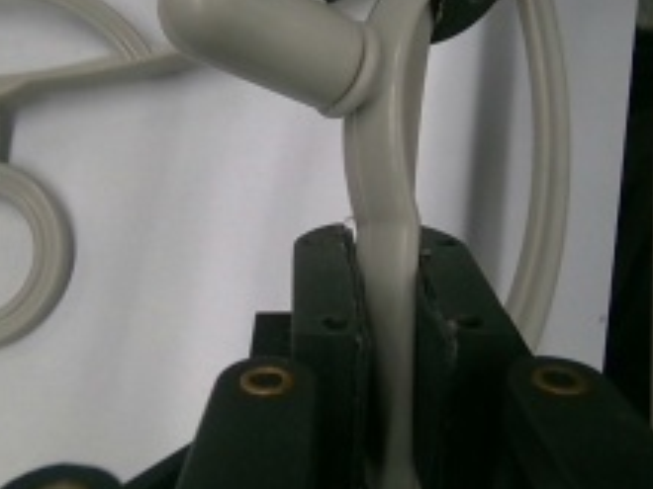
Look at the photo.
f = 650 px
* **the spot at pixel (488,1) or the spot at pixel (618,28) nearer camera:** The spot at pixel (488,1).
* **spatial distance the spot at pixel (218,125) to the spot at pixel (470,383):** 16.8 cm.
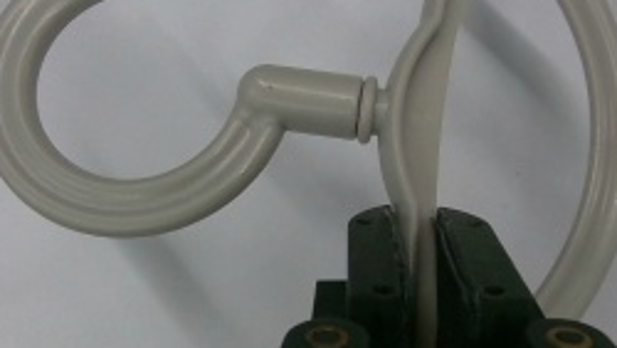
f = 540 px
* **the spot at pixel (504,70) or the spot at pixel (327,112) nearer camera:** The spot at pixel (327,112).
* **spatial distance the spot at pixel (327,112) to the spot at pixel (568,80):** 9.0 cm.
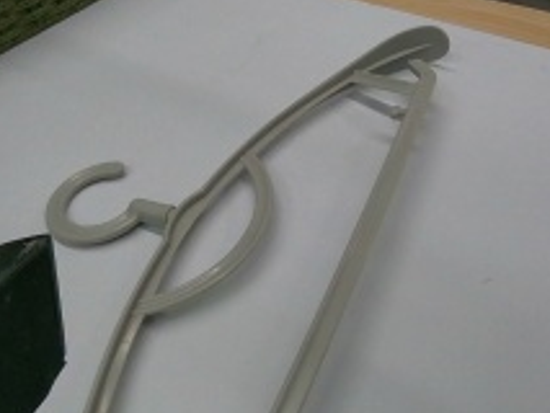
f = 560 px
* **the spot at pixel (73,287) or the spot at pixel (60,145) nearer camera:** The spot at pixel (73,287).
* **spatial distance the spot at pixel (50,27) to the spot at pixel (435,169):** 35.4 cm.
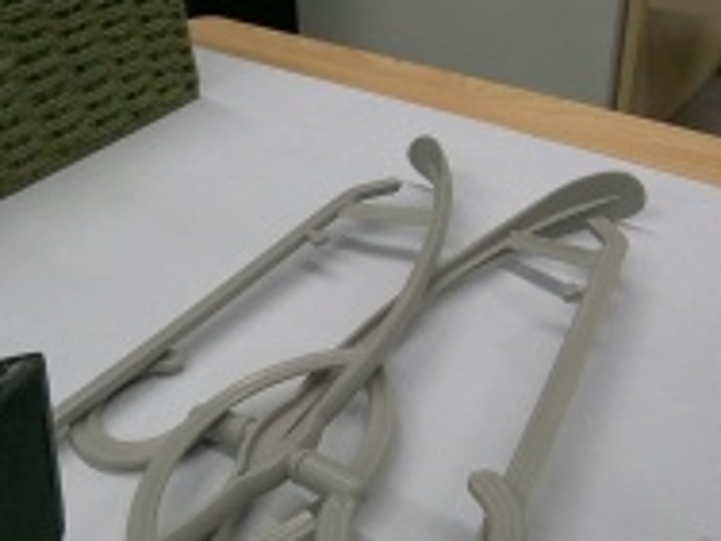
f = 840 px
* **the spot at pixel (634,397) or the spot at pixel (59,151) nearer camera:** The spot at pixel (634,397).
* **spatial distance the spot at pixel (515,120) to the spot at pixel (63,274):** 30.2 cm.
